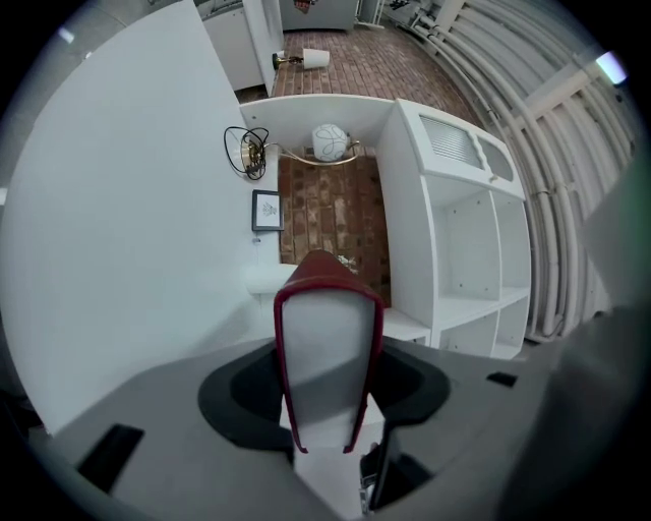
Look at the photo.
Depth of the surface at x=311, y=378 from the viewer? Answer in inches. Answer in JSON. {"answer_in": 2.6}
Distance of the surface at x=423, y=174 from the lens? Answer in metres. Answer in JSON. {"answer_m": 0.338}
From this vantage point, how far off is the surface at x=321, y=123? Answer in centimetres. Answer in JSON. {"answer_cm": 45.0}
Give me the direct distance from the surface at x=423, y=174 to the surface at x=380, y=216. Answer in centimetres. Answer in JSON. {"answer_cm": 31.5}
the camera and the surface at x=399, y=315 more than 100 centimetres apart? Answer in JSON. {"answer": false}
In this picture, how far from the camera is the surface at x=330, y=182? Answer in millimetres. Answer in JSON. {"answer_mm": 648}
